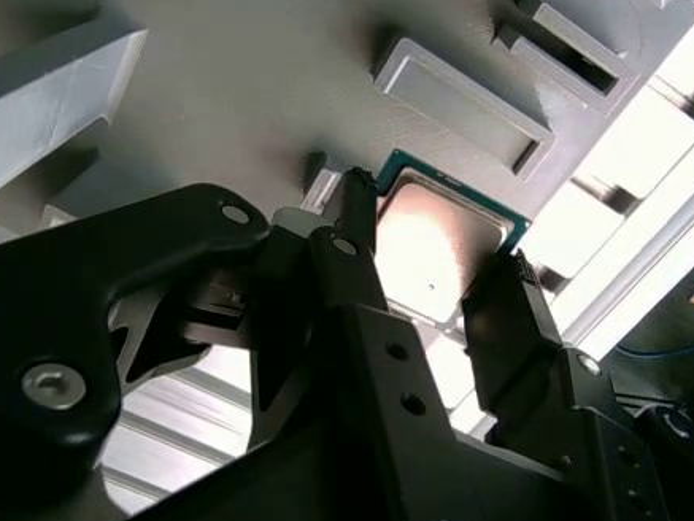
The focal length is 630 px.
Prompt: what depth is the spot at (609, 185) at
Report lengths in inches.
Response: 8.7

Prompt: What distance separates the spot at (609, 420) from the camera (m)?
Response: 0.098

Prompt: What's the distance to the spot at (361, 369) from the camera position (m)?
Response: 0.082

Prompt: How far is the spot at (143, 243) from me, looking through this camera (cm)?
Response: 9.4

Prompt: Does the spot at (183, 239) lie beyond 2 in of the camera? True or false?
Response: True.

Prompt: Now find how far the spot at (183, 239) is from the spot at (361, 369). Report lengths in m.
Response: 0.037

